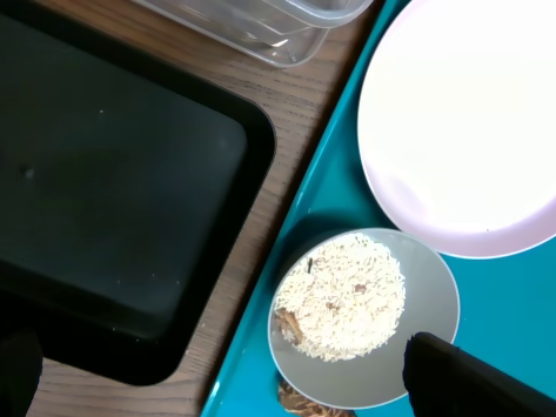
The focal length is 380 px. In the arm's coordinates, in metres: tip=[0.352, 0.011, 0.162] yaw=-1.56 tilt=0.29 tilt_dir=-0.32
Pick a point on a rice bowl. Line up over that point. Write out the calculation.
Rice bowl: at (363, 311)
Going straight down, the gripper lands at: (199, 218)
Error right in the picture ≈ 0.111 m
Error up in the picture ≈ -0.063 m
Picture right, in the arm's axes = (cos(yaw), sin(yaw)) = (cos(-1.56), sin(-1.56)) = (0.011, -1.000)
Picture up, in the arm's axes = (-sin(yaw), cos(yaw)) = (1.000, 0.011)
Move = error right × picture right + error up × picture up = 0.111 × (0.011, -1.000) + (-0.063) × (1.000, 0.011) = (-0.062, -0.112) m
New position = tip + move = (0.352, 0.011) + (-0.062, -0.112) = (0.290, -0.101) m
Distance to move = √((-0.062)² + (-0.112)²) = 0.128 m
Already lined up (within 0.02 m)? 0.128 ≥ 0.02, so no
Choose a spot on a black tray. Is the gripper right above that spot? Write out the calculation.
Black tray: at (24, 176)
Going straight down, the gripper lands at: (199, 218)
Error right in the picture ≈ -0.112 m
Error up in the picture ≈ 0.028 m
Picture right, in the arm's axes = (cos(yaw), sin(yaw)) = (cos(-1.56), sin(-1.56)) = (0.011, -1.000)
Picture up, in the arm's axes = (-sin(yaw), cos(yaw)) = (1.000, 0.011)
Move = error right × picture right + error up × picture up = -0.112 × (0.011, -1.000) + 0.028 × (1.000, 0.011) = (0.027, 0.112) m
New position = tip + move = (0.352, 0.011) + (0.027, 0.112) = (0.379, 0.123) m
Distance to move = √(0.027² + 0.112²) = 0.115 m
Lined up (within 0.02 m)? 0.115 ≥ 0.02, so no
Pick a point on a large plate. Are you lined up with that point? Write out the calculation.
Large plate: at (483, 129)
Going straight down, the gripper lands at: (199, 218)
Error right in the picture ≈ 0.191 m
Error up in the picture ≈ 0.061 m
Picture right, in the arm's axes = (cos(yaw), sin(yaw)) = (cos(-1.56), sin(-1.56)) = (0.011, -1.000)
Picture up, in the arm's axes = (-sin(yaw), cos(yaw)) = (1.000, 0.011)
Move = error right × picture right + error up × picture up = 0.191 × (0.011, -1.000) + 0.061 × (1.000, 0.011) = (0.063, -0.190) m
New position = tip + move = (0.352, 0.011) + (0.063, -0.190) = (0.415, -0.179) m
Distance to move = √(0.063² + (-0.190)²) = 0.200 m
Lined up (within 0.02 m)? 0.200 ≥ 0.02, so no
